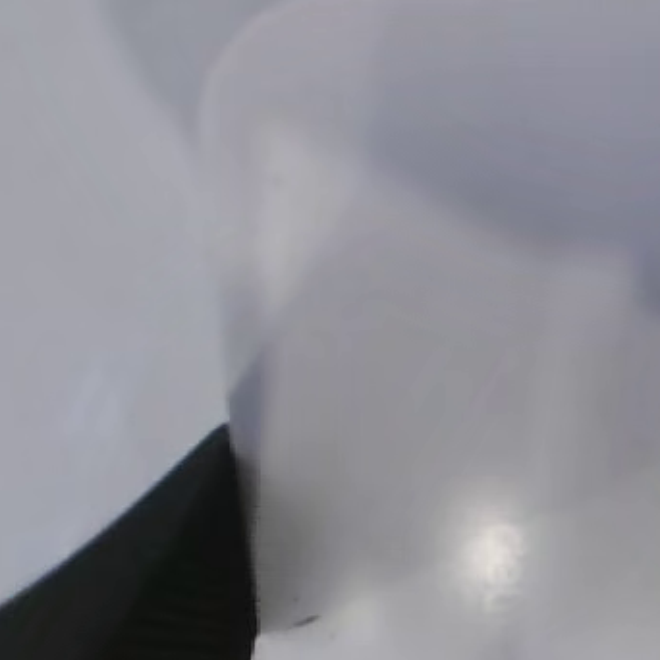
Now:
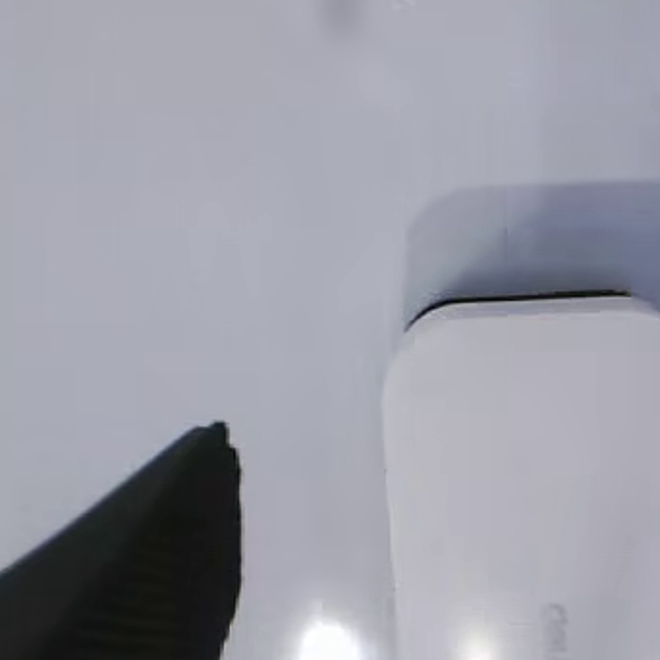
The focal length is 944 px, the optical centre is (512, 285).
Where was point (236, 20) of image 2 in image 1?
out of view
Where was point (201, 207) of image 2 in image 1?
out of view
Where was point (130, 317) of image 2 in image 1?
out of view
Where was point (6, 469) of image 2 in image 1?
out of view
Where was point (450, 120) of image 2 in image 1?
out of view
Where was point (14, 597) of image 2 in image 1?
on the gripper
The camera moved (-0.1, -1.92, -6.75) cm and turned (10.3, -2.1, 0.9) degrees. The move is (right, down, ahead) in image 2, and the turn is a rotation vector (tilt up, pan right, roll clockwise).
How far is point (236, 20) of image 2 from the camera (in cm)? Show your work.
In image 1: out of view, so can't triangulate
Depth by eye ≈ 18.6 cm
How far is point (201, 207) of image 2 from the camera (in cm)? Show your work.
In image 1: out of view, so can't triangulate
Depth by eye ≈ 19.7 cm
